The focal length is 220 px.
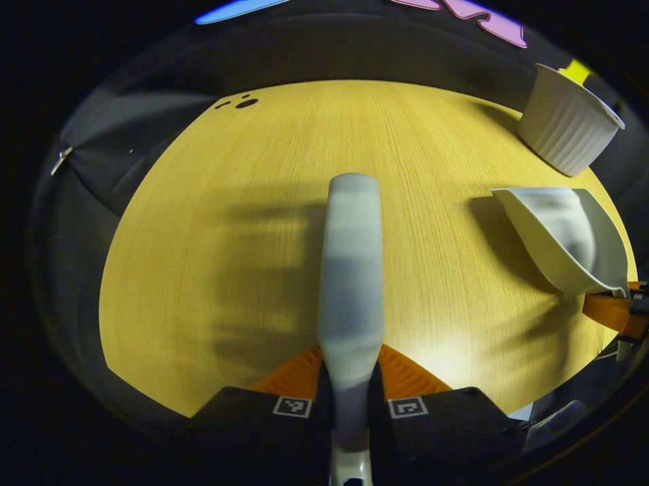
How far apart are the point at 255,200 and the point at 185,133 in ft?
1.38

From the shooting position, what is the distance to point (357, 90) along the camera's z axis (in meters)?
0.36

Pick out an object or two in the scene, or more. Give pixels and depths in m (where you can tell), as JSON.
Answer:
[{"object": "dustpan", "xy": [564, 236]}, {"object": "tabletop", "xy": [253, 202], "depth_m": 0.229}, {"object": "broom", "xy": [351, 270], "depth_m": 0.115}]

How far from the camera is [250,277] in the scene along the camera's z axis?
188 mm

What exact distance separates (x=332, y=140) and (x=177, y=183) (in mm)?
261

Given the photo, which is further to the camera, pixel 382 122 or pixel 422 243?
pixel 382 122

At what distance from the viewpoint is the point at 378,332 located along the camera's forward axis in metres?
0.10

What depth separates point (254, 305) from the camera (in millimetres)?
175

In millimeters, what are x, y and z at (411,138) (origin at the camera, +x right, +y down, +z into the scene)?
(118, -170, 254)

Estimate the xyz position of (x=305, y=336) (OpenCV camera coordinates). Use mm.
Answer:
(-16, 85, 158)

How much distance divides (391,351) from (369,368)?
2.6 centimetres

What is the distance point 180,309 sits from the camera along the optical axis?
7.28 inches

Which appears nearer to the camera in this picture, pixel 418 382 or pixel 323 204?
pixel 418 382

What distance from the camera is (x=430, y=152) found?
0.24 meters

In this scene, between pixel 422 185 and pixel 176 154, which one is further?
pixel 176 154

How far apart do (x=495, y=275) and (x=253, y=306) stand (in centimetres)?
22.5

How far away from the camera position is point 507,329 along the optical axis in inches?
5.04

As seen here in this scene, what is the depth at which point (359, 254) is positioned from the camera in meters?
0.12
